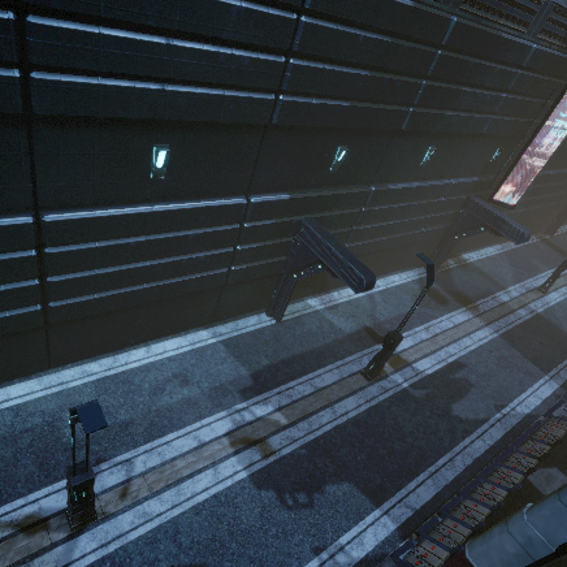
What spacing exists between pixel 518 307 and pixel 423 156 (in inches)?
509

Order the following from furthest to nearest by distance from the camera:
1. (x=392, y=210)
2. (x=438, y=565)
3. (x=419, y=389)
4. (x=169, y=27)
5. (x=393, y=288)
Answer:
(x=393, y=288) → (x=392, y=210) → (x=419, y=389) → (x=438, y=565) → (x=169, y=27)

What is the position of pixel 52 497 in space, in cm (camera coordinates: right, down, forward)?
(-597, 553, 1044)

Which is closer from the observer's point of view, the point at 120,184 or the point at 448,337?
the point at 120,184

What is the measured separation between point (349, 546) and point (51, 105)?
523 inches

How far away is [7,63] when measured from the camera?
7.34 m

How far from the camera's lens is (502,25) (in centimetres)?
1692

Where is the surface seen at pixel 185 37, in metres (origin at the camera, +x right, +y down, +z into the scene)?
(-2.15, -5.33, 9.04)

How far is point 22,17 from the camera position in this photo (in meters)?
7.25

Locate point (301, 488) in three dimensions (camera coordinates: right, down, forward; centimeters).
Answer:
(51, 629, 1267)

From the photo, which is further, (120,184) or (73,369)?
(73,369)

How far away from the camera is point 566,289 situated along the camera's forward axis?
29.2 m

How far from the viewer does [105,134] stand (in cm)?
936

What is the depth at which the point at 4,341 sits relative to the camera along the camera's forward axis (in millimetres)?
11330

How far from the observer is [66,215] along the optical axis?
9.88 m

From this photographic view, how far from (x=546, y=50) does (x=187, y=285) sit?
17487 mm

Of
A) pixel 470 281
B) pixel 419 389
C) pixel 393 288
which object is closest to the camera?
pixel 419 389

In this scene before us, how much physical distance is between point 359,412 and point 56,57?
45.8ft

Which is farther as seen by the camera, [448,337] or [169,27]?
[448,337]

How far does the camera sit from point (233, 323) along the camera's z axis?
17190mm

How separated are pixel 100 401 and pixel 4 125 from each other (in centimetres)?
832

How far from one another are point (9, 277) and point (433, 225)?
19.6 m

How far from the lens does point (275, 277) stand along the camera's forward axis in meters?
17.2
